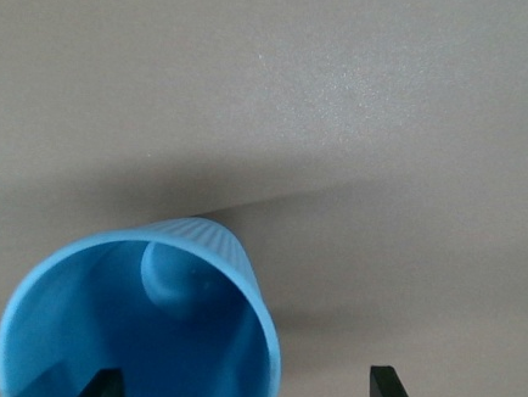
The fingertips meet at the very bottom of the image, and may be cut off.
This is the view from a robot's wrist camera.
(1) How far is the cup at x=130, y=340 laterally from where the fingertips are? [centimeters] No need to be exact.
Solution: 6 cm to the left
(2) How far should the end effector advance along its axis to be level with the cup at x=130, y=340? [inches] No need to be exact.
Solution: 2 in
